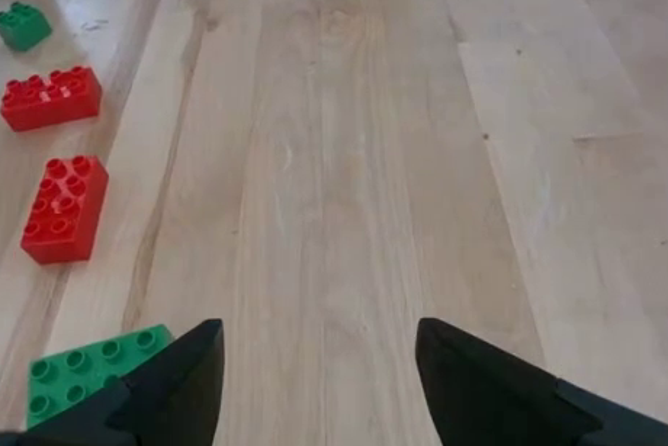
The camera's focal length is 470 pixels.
Question: From the middle of the image, which direction, right or left, should a sideways sweep go so that it reaches the border having never met the green block at pixel (73, 372)?
Answer: Right

Question: Suppose the left side of the image were blacked out. Would the green block at pixel (73, 372) be hidden?
Answer: Yes

Question: Scanning the image from left to right, would you reach the red block at pixel (60, 230) after or before the gripper?
Answer: Before

Question: Would a person facing the camera need to reach to their left to get the red block at pixel (60, 230)?
Answer: No

